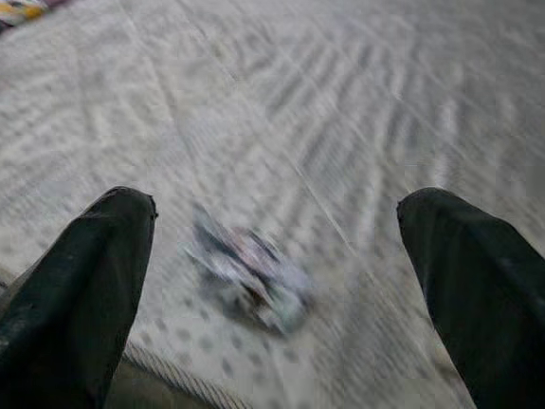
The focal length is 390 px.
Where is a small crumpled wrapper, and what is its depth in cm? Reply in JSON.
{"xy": [248, 272], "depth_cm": 27.2}
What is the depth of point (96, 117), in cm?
43.6
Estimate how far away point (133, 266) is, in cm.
8.4
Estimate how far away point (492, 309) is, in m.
0.067
